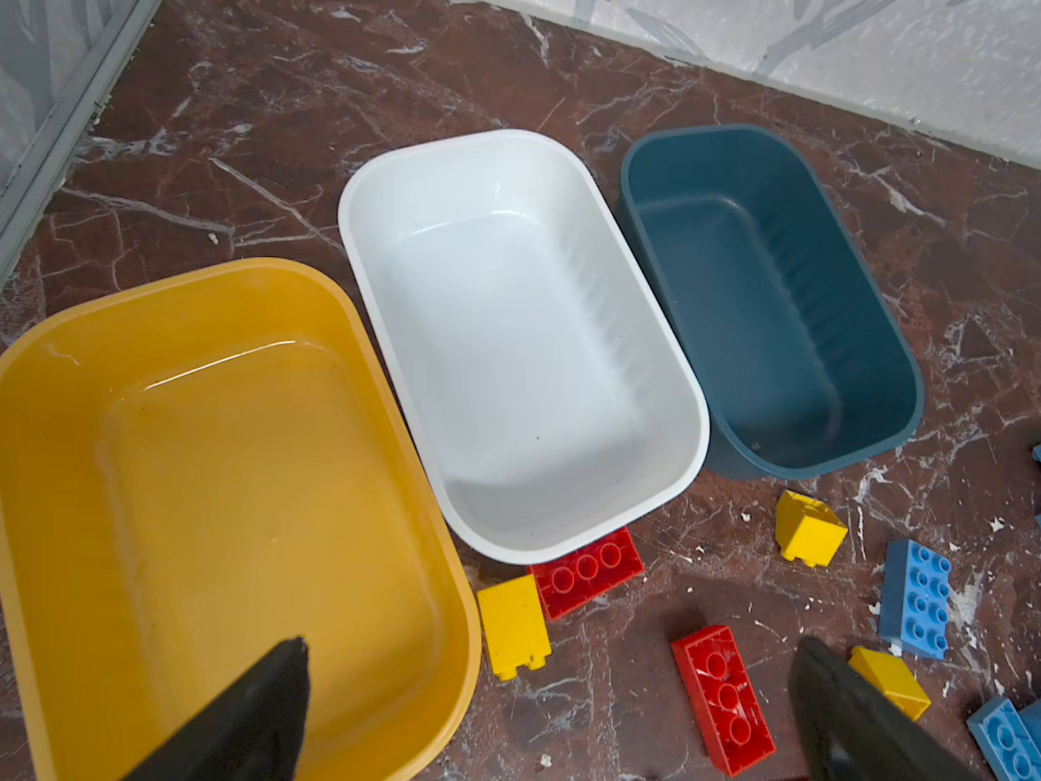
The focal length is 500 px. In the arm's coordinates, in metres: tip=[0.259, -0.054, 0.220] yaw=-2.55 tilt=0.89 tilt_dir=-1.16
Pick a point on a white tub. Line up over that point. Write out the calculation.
White tub: pixel (543, 377)
Going straight down, the gripper lands at: (471, 640)
Gap right in the picture: about 0.046 m
Gap up in the picture: about 0.151 m
Picture right, in the arm's axes = (cos(yaw), sin(yaw)) = (cos(-2.55), sin(-2.55)) = (-0.830, -0.558)
Picture up, in the arm's axes = (-sin(yaw), cos(yaw)) = (0.558, -0.830)
Move = gap right * picture right + gap up * picture up = 0.046 * (-0.830, -0.558) + 0.151 * (0.558, -0.830) = (0.046, -0.151) m
Goal = tip + move = (0.259, -0.054) + (0.046, -0.151) = (0.305, -0.205) m
Length of the move = sqrt(0.046^2 + (-0.151)^2) = 0.158 m
Already lined up (within 0.02 m)? 0.158 >= 0.02, so no
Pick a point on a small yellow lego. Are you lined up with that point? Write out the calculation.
Small yellow lego: pixel (513, 620)
Going straight down, the gripper lands at: (471, 640)
Gap right in the picture: about 0.024 m
Gap up in the picture: about 0.008 m
Picture right, in the arm's axes = (cos(yaw), sin(yaw)) = (cos(-2.55), sin(-2.55)) = (-0.830, -0.558)
Picture up, in the arm's axes = (-sin(yaw), cos(yaw)) = (0.558, -0.830)
Move = gap right * picture right + gap up * picture up = 0.024 * (-0.830, -0.558) + 0.008 * (0.558, -0.830) = (-0.015, -0.020) m
Goal = tip + move = (0.259, -0.054) + (-0.015, -0.020) = (0.244, -0.074) m
Length of the move = sqrt((-0.015)^2 + (-0.020)^2) = 0.025 m
Lined up (within 0.02 m)? 0.025 >= 0.02, so no
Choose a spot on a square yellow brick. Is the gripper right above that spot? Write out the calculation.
Square yellow brick: pixel (809, 528)
Going straight down, the gripper lands at: (471, 640)
Gap right in the picture: about 0.219 m
Gap up in the picture: about 0.057 m
Picture right, in the arm's axes = (cos(yaw), sin(yaw)) = (cos(-2.55), sin(-2.55)) = (-0.830, -0.558)
Picture up, in the arm's axes = (-sin(yaw), cos(yaw)) = (0.558, -0.830)
Move = gap right * picture right + gap up * picture up = 0.219 * (-0.830, -0.558) + 0.057 * (0.558, -0.830) = (-0.150, -0.170) m
Goal = tip + move = (0.259, -0.054) + (-0.150, -0.170) = (0.109, -0.224) m
Length of the move = sqrt((-0.150)^2 + (-0.170)^2) = 0.227 m
Lined up (within 0.02 m)? 0.227 >= 0.02, so no
